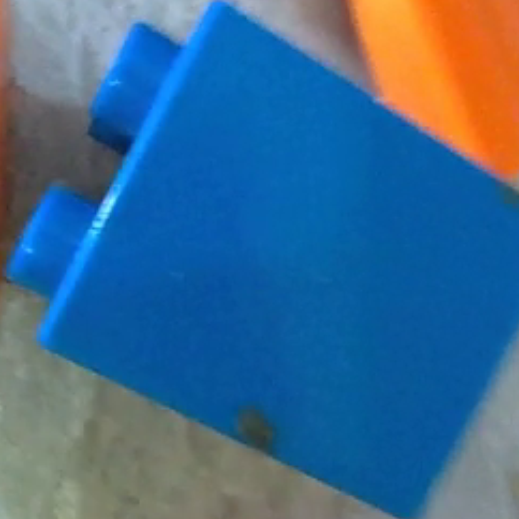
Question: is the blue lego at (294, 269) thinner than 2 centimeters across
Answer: no

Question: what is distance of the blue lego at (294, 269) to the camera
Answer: Looking through the camera, the blue lego at (294, 269) is about 7.1 centimeters away.

